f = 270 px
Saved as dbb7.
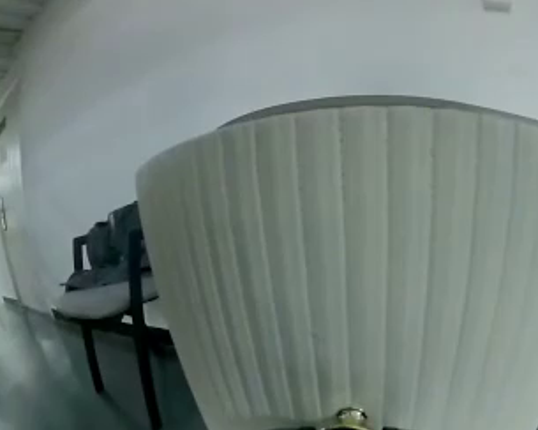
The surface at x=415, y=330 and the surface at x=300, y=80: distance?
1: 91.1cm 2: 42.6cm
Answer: 1: 91.1cm
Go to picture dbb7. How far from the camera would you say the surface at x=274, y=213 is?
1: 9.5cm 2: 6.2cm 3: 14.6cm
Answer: 1: 9.5cm
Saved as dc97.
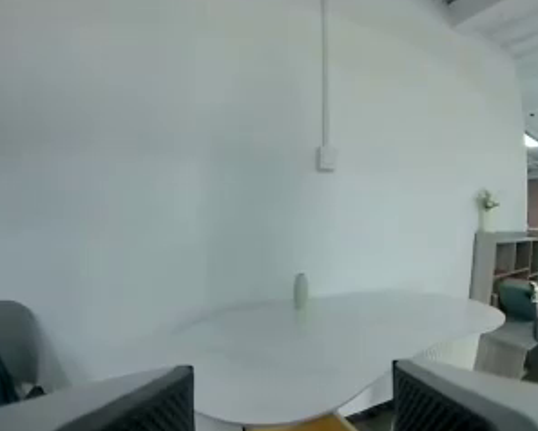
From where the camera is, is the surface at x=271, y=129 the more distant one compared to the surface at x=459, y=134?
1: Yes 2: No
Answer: 2: No
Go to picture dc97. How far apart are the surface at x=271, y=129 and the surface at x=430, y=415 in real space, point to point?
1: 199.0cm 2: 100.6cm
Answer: 2: 100.6cm
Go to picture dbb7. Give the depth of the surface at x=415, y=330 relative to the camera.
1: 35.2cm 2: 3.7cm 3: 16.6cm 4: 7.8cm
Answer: 4: 7.8cm
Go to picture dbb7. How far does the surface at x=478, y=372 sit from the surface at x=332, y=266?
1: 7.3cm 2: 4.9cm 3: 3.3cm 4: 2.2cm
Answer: 1: 7.3cm
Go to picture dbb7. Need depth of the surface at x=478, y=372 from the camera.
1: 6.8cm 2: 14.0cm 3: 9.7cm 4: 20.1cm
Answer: 1: 6.8cm
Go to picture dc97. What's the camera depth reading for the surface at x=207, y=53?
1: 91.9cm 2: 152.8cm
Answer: 1: 91.9cm
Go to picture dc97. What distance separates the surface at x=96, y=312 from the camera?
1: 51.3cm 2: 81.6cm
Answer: 2: 81.6cm
